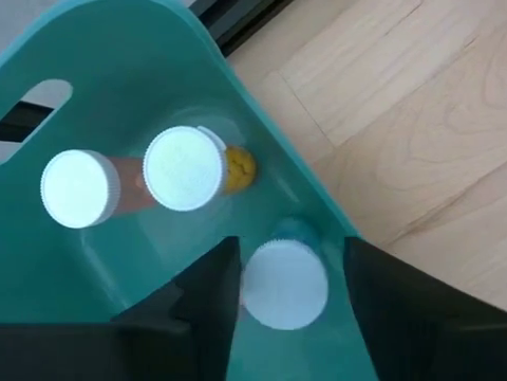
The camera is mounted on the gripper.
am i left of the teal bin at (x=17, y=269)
no
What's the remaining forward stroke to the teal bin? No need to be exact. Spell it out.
thirty-four millimetres
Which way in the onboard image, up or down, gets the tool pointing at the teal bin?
down
